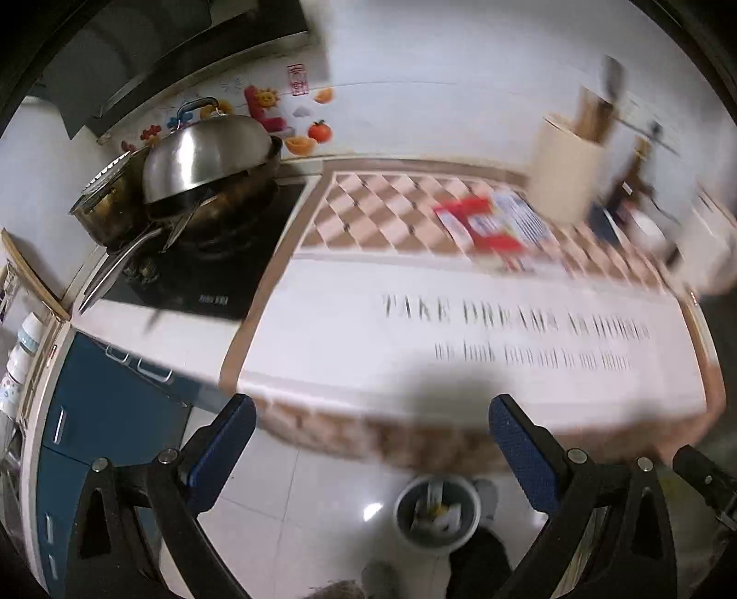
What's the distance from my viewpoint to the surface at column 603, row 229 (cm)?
45.0 cm.
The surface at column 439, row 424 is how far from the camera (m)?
0.297 m.
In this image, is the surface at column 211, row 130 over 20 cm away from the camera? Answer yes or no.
Yes.
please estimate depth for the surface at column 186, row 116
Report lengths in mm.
505 mm.
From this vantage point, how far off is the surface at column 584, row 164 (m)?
0.351 m.
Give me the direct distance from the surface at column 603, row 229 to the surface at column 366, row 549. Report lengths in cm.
117.2 cm.
